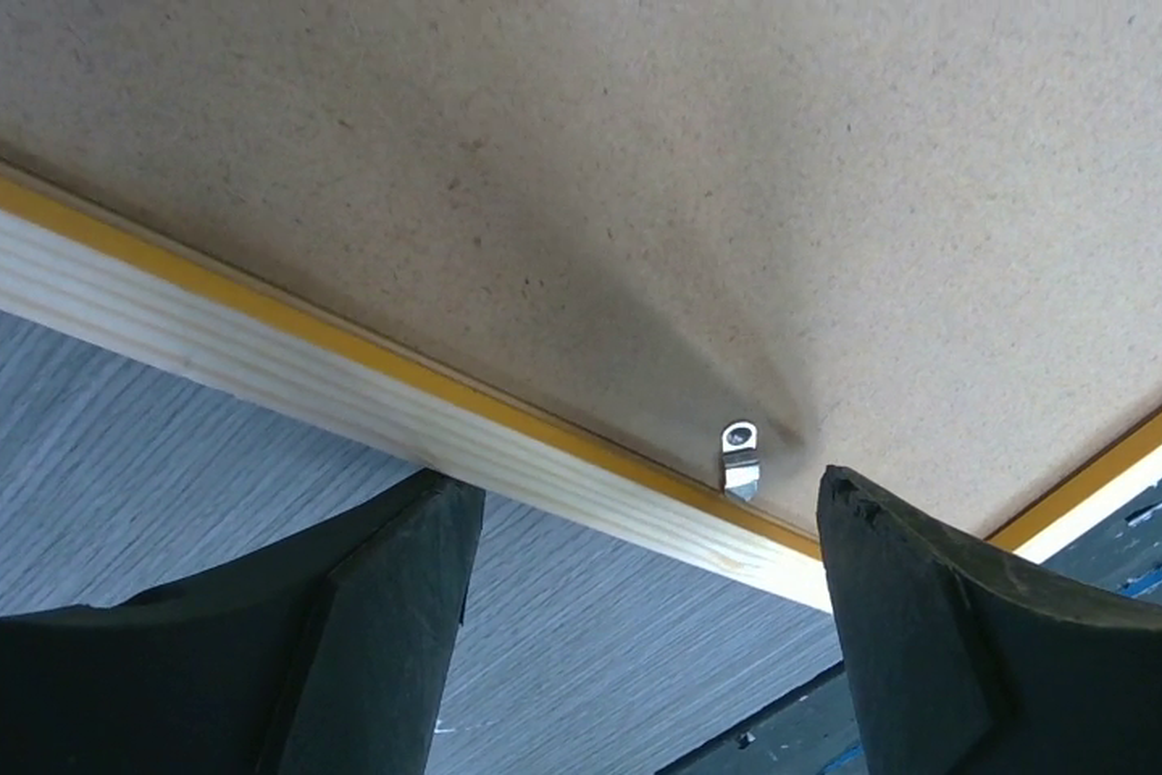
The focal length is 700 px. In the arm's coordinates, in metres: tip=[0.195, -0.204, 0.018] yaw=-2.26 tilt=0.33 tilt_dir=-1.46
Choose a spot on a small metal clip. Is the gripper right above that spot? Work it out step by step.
Small metal clip: at (738, 436)
Where the gripper would land: (635, 444)
Gap right in the picture ≈ 0.025 m
Gap up in the picture ≈ -0.003 m
Picture right, in the arm's axes = (cos(yaw), sin(yaw)) = (cos(-2.26), sin(-2.26)) = (-0.636, -0.772)
Picture up, in the arm's axes = (-sin(yaw), cos(yaw)) = (0.772, -0.636)
Move = gap right × picture right + gap up × picture up = 0.025 × (-0.636, -0.772) + (-0.003) × (0.772, -0.636) = (-0.018, -0.017) m
Target = tip + move = (0.195, -0.204) + (-0.018, -0.017) = (0.177, -0.221) m
Length of the move = √((-0.018)² + (-0.017)²) = 0.025 m
Lined up (within 0.02 m)? 0.025 ≥ 0.02, so no
